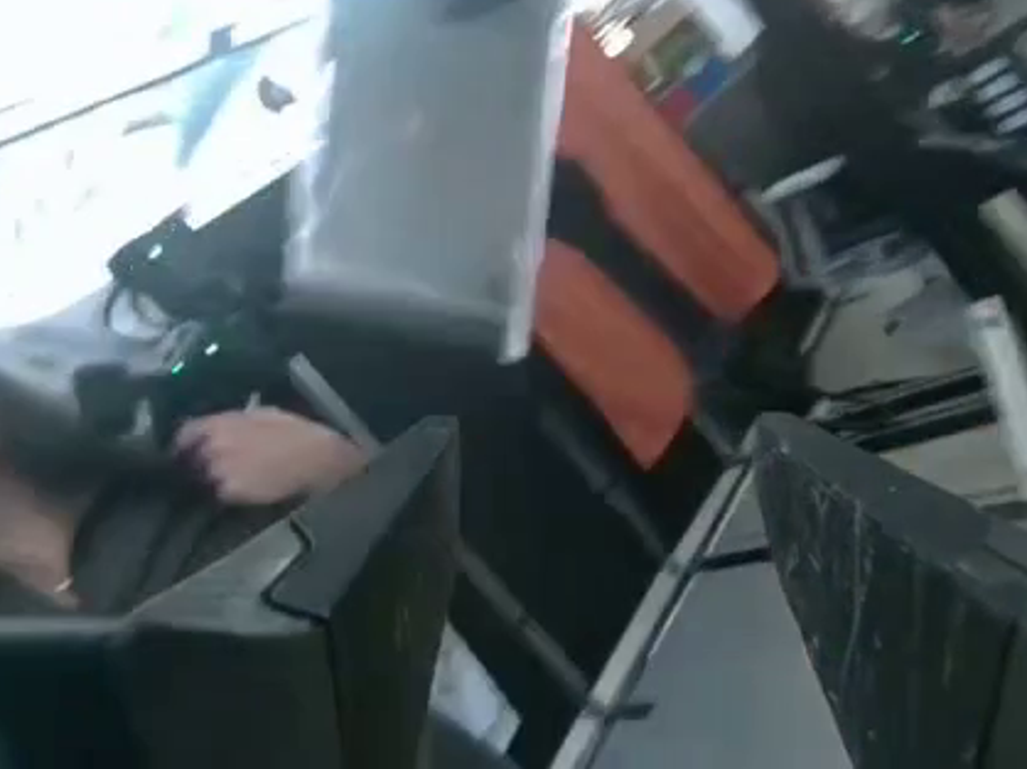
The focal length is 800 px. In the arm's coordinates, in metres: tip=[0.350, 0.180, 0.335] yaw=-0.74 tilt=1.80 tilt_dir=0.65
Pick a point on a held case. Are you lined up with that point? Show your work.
Held case: pixel (428, 178)
Going straight down, the gripper lands: below the picture
Error right in the picture ≈ 0.002 m
Error up in the picture ≈ 0.161 m
Picture right, in the arm's axes = (cos(yaw), sin(yaw)) = (cos(-0.74), sin(-0.74)) = (0.738, -0.674)
Picture up, in the arm's axes = (-sin(yaw), cos(yaw)) = (0.674, 0.738)
Move = error right × picture right + error up × picture up = 0.002 × (0.738, -0.674) + 0.161 × (0.674, 0.738) = (0.110, 0.117) m
Goal = tip + move = (0.350, 0.180) + (0.110, 0.117) = (0.460, 0.297) m
Length of the move = √(0.110² + 0.117²) = 0.161 m
Lined up (within 0.02 m)? 0.161 ≥ 0.02, so no
